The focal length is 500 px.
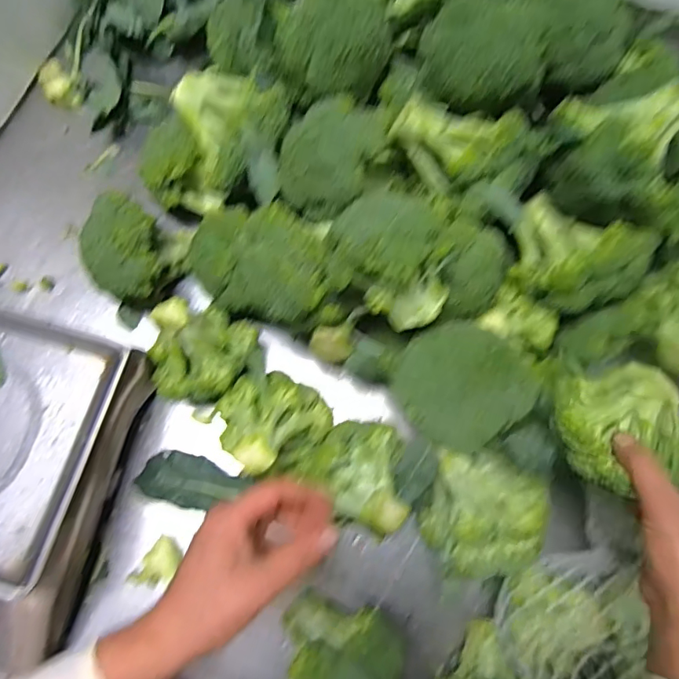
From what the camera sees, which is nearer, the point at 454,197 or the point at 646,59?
the point at 454,197

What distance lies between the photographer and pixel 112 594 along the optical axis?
1.814 ft

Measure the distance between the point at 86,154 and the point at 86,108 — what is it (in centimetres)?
7.8

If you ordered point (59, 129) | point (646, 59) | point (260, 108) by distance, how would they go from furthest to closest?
point (59, 129) > point (646, 59) > point (260, 108)

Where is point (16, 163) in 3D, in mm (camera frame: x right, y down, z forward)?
(-444, -242, 680)

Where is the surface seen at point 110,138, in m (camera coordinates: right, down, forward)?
(-0.321, -0.282, 0.695)

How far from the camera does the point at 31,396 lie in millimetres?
502

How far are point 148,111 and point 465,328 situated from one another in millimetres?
539

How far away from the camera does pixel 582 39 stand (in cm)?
49.2

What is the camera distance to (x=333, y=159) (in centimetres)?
47.3

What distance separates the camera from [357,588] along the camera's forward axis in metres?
0.552

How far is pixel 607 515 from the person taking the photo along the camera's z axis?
0.526 m

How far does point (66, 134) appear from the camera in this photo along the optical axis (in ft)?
2.276

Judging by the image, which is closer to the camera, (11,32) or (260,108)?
(260,108)

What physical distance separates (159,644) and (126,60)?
0.737m

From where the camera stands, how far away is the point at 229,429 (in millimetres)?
540

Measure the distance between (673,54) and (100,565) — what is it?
2.821ft

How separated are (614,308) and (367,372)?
28.1 cm

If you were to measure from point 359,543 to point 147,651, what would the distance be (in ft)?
0.970

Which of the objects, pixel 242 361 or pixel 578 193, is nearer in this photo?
pixel 578 193

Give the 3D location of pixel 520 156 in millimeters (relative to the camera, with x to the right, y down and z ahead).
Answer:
(175, -178, 486)

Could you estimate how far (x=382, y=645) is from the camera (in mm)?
466

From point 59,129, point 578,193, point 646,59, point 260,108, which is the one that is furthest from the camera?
point 59,129
